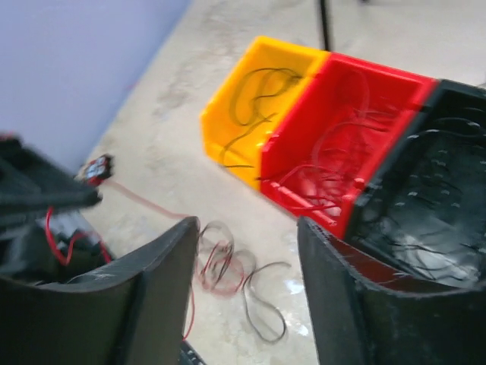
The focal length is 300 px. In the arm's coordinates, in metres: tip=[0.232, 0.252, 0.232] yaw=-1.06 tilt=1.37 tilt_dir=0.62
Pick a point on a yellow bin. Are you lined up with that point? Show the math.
Yellow bin: pixel (259, 93)
Spot straight below the gripper: (345, 283)
Error right in the picture ≈ -0.079 m
Error up in the picture ≈ 0.275 m
Picture right, in the arm's axes = (cos(yaw), sin(yaw)) = (cos(-1.06), sin(-1.06)) = (0.489, -0.872)
Picture up, in the arm's axes = (-sin(yaw), cos(yaw)) = (0.872, 0.489)
Move = error right × picture right + error up × picture up = -0.079 × (0.489, -0.872) + 0.275 × (0.872, 0.489) = (0.201, 0.203) m
Goal = tip + move = (0.232, 0.252) + (0.201, 0.203) = (0.433, 0.455) m
Distance to move = √(0.201² + 0.203²) = 0.286 m
Lined up (within 0.02 m)? 0.286 ≥ 0.02, so no
